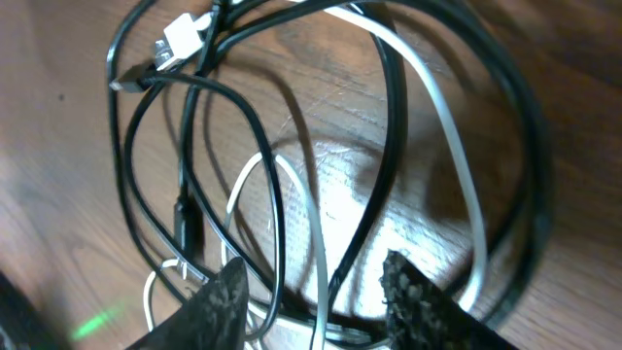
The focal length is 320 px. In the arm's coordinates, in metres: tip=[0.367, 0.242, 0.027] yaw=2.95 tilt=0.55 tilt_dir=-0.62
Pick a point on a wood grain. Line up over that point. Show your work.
Wood grain: pixel (303, 69)
Where the gripper would land: (350, 247)
Gap right in the picture: about -0.020 m
Gap up in the picture: about 0.066 m
Picture right, in the arm's axes = (cos(yaw), sin(yaw)) = (cos(2.95), sin(2.95)) = (-0.982, 0.190)
Picture up, in the arm's axes = (-sin(yaw), cos(yaw)) = (-0.190, -0.982)
Move = gap right * picture right + gap up * picture up = -0.020 * (-0.982, 0.190) + 0.066 * (-0.190, -0.982) = (0.007, -0.069) m
Goal = tip + move = (0.367, 0.242) + (0.007, -0.069) = (0.374, 0.173) m
Length of the move = sqrt(0.007^2 + (-0.069)^2) = 0.069 m
Lined up already (within 0.02 m)? 0.069 >= 0.02, so no
